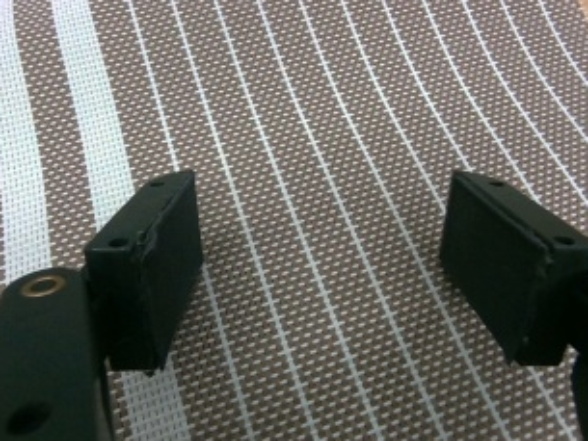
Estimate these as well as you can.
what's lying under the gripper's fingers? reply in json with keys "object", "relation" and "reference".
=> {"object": "woven mat", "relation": "under", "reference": "gripper fingers"}
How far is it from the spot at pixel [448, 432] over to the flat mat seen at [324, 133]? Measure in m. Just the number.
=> 0.098
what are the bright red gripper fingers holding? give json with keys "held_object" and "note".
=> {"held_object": null, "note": "the gripper fingers are black, not bright red, and there's nothing between them but the woven surface below"}
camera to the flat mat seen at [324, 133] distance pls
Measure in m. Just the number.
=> 0.145
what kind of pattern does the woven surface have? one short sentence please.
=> it has pale stripes, mostly thin with a couple of wide ones on the left, over a speckled brown weave.
